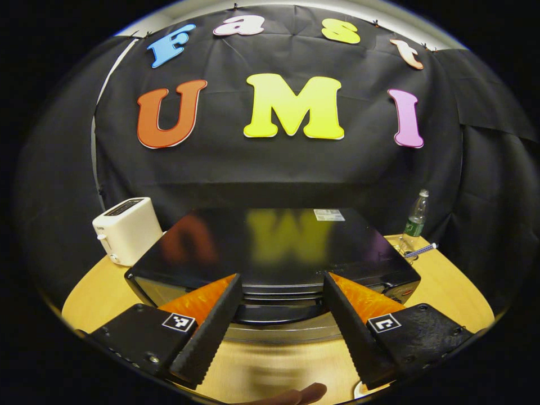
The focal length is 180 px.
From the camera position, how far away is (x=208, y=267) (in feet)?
0.517

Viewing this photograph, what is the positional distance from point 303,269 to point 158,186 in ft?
2.024

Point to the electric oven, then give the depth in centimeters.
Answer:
(271, 253), 18.0 centimeters

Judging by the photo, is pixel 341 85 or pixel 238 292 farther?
pixel 341 85

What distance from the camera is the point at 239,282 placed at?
0.432ft

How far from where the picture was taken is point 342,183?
550mm

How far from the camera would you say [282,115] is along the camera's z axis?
0.497 meters

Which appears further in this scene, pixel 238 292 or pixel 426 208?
pixel 426 208

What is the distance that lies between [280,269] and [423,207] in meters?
0.452

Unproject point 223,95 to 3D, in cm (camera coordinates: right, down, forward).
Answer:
(-16.1, -39.7, 47.7)

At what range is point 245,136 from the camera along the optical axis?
51.8cm

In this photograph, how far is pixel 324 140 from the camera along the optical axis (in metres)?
0.515

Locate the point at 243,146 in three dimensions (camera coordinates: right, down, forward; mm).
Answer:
(-83, -196, 527)

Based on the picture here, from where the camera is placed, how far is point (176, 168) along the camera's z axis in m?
0.546

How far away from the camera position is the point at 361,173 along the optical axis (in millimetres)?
540

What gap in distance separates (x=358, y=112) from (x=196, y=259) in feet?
2.086

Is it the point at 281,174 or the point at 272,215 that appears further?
the point at 281,174

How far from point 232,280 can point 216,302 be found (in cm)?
3.2
